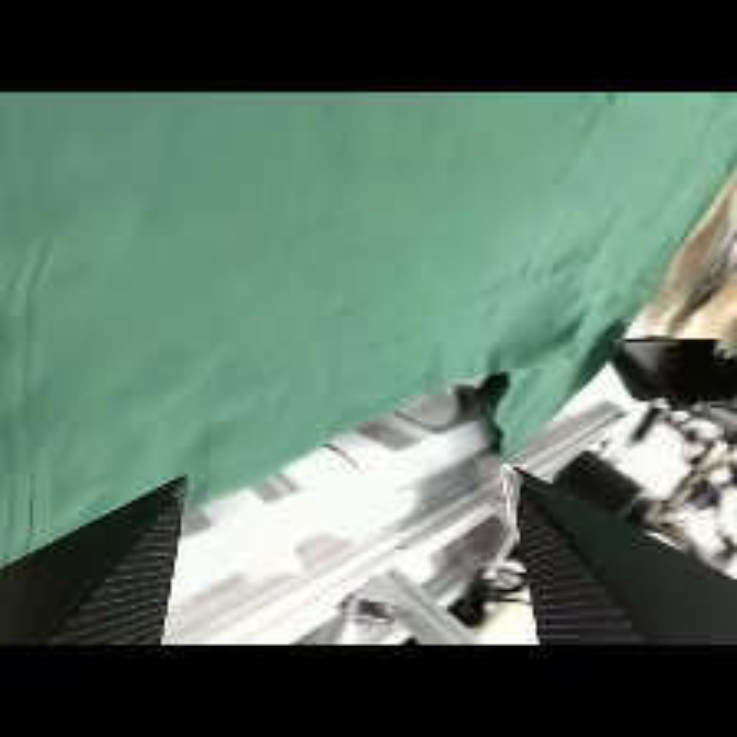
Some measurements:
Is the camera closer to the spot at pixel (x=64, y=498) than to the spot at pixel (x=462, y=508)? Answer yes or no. yes
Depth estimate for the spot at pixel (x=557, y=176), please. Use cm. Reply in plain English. The depth of the spot at pixel (x=557, y=176) is 42.9 cm.
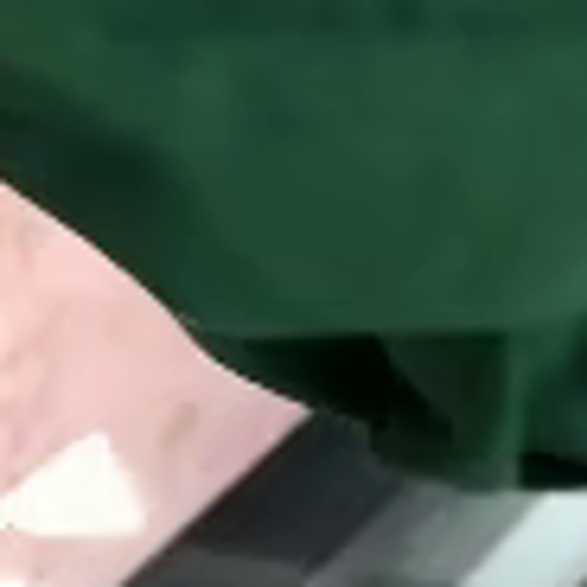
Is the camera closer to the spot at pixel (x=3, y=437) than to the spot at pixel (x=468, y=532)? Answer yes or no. yes
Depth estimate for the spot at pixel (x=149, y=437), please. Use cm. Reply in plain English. The depth of the spot at pixel (x=149, y=437) is 33.7 cm.
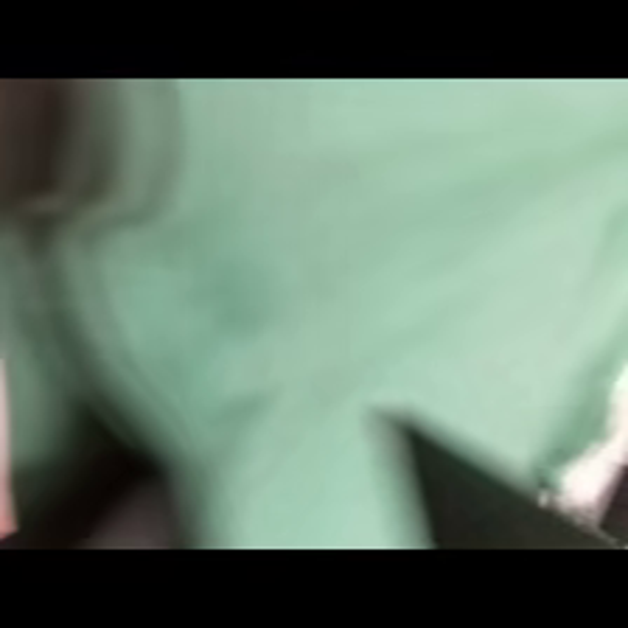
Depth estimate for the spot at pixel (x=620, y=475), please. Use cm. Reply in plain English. The depth of the spot at pixel (x=620, y=475) is 75.5 cm.
